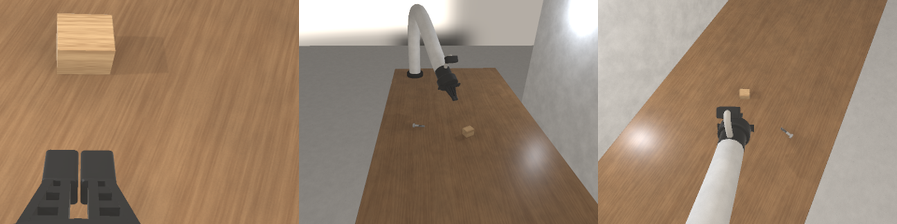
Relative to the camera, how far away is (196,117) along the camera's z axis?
0.847ft

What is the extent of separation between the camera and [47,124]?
0.234 meters

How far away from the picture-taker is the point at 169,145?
9.66 inches

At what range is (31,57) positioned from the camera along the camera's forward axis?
0.253m

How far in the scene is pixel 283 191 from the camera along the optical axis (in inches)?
9.75

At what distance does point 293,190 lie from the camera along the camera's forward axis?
24.9 cm

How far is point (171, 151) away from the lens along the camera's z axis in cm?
24.4

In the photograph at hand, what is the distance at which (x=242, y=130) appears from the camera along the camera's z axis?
0.261m

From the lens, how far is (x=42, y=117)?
0.773 feet
